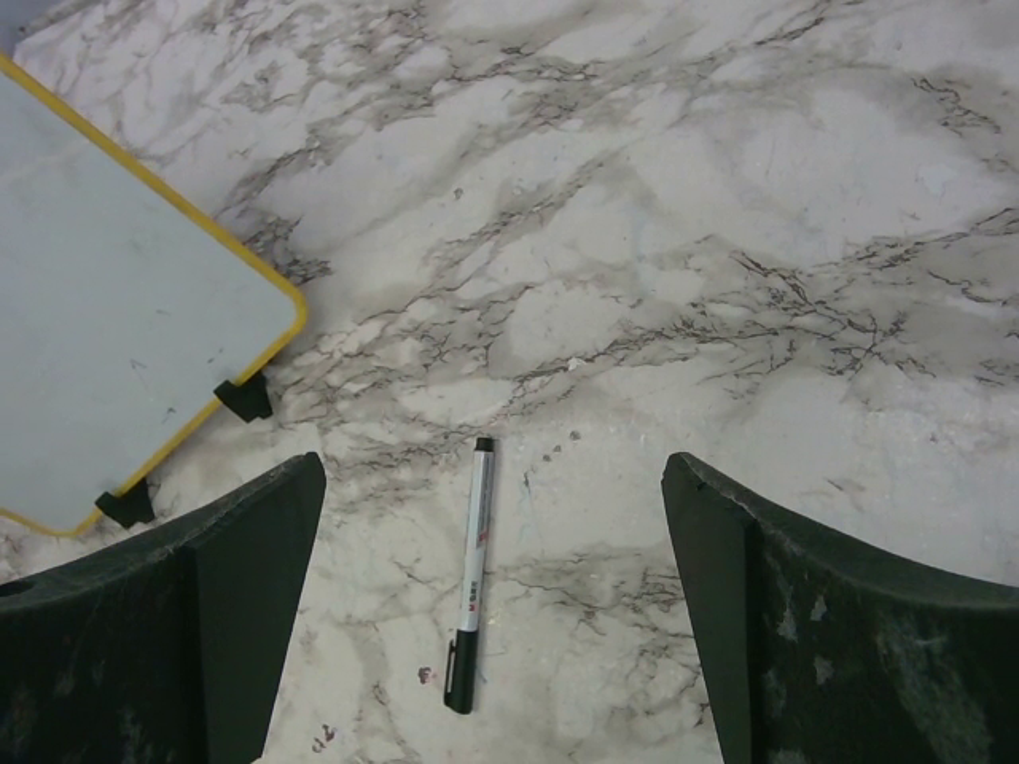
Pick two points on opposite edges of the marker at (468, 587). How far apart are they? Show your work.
True span ≈ 13.9 cm
Edges: (457, 711), (483, 439)
Span in pixels = √((483 - 457)² + (711 - 439)²) = 273 px
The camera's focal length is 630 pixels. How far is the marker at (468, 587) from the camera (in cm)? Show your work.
Distance from the camera = focal length · true span / span in pixels = 630 · 13.9 / 273 = 32.1 cm
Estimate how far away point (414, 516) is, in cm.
35.5
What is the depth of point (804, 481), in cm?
26.4
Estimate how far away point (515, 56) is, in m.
0.37
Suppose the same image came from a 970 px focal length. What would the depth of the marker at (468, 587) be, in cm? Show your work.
Distance from the camera = focal length · true span / span in pixels = 970 · 13.9 / 273 = 49.4 cm
